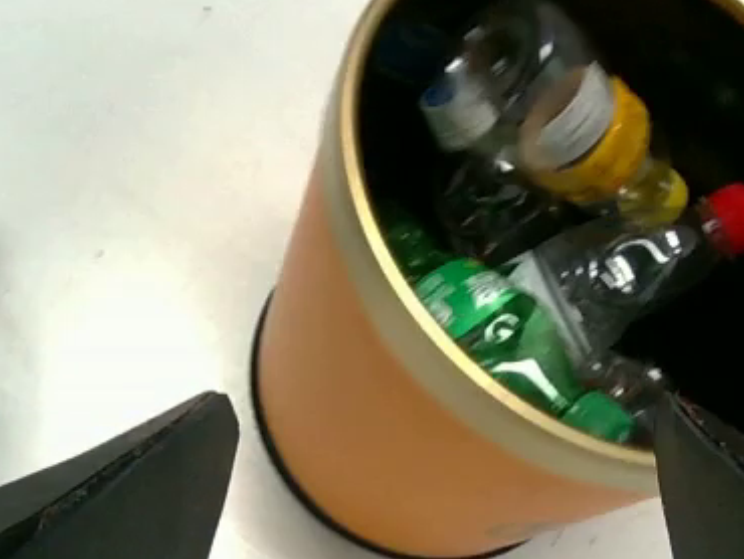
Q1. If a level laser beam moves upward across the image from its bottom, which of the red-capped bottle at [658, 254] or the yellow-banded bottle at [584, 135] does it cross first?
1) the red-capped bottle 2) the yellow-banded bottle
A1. 1

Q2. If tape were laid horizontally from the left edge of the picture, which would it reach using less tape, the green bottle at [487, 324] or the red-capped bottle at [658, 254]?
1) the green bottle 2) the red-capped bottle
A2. 1

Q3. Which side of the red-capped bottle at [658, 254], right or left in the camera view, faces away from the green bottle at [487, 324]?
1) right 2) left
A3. 1

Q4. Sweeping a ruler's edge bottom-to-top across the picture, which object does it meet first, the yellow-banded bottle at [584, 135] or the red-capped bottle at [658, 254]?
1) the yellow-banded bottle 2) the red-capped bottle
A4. 2

